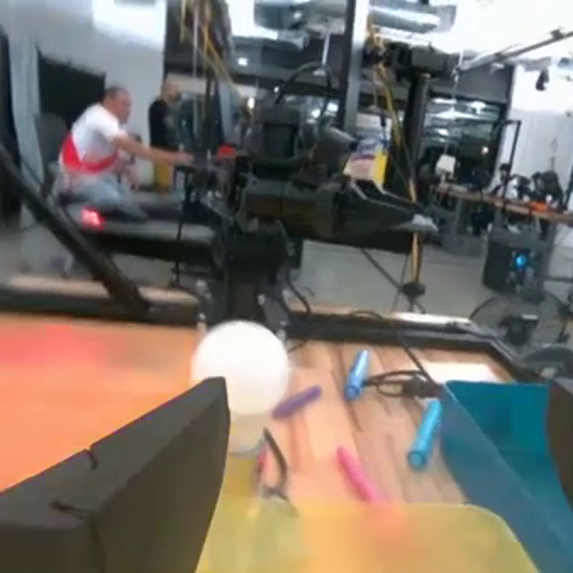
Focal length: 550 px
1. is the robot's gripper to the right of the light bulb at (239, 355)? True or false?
True
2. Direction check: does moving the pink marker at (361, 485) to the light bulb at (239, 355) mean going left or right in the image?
Left
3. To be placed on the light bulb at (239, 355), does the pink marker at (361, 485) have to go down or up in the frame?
Up
